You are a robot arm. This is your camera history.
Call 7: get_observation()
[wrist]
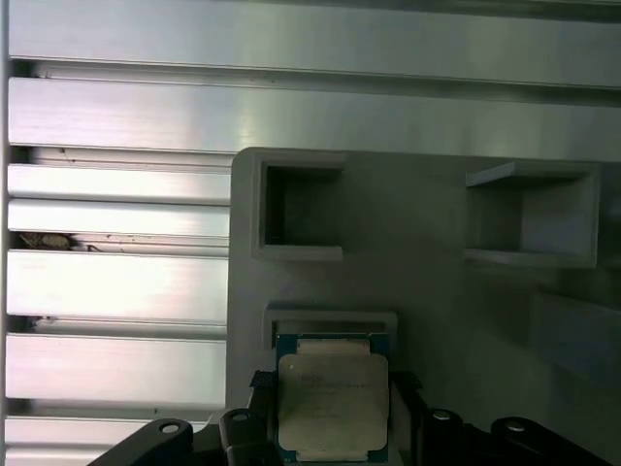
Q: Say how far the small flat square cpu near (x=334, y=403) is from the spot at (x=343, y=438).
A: 1.4 centimeters
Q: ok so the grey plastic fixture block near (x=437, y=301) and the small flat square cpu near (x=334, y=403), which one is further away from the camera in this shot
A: the grey plastic fixture block
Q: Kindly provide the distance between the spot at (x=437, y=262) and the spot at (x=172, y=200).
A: 12.6 centimeters
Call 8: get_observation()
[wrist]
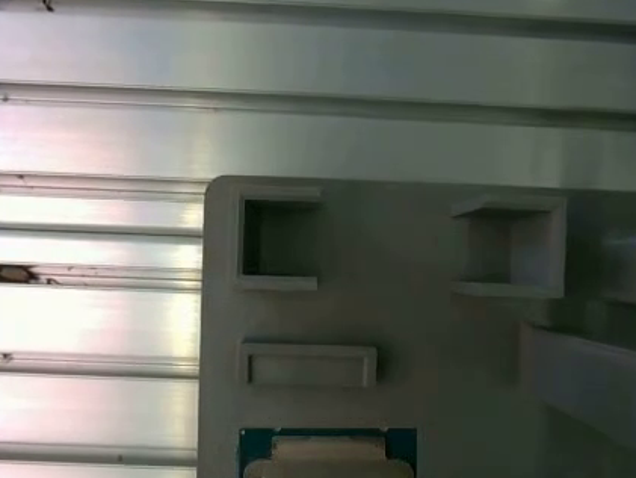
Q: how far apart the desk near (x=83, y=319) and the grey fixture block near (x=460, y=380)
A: 16.8 centimeters
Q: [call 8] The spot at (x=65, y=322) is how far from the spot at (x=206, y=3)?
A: 15.3 centimeters
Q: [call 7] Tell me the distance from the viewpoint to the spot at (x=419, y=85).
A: 18.0 centimeters
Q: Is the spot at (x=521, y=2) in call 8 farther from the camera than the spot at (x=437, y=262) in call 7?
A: yes
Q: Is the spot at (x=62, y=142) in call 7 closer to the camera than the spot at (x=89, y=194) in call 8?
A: yes
